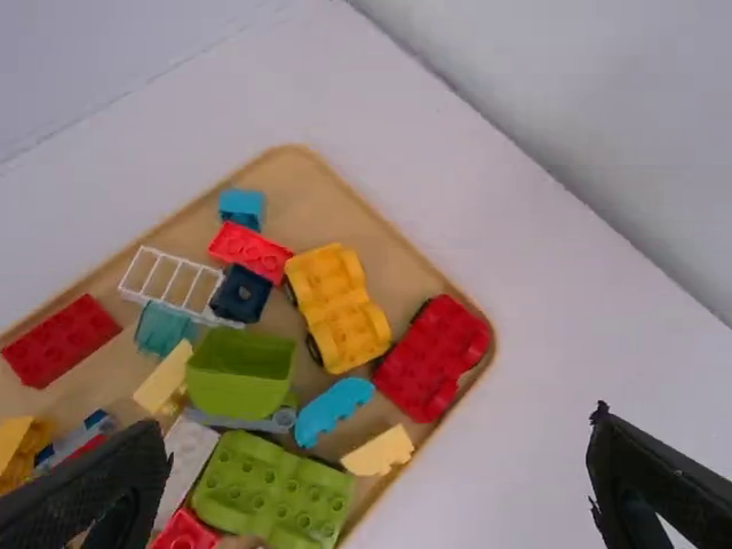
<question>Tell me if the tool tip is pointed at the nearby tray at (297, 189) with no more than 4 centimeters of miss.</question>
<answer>No.</answer>
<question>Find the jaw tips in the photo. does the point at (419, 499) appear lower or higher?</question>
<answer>Lower.</answer>
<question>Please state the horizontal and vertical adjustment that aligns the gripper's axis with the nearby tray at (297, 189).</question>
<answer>Left 7.0 centimeters, then down 3.0 centimeters.</answer>
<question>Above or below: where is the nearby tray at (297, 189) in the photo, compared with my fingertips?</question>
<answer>Above.</answer>
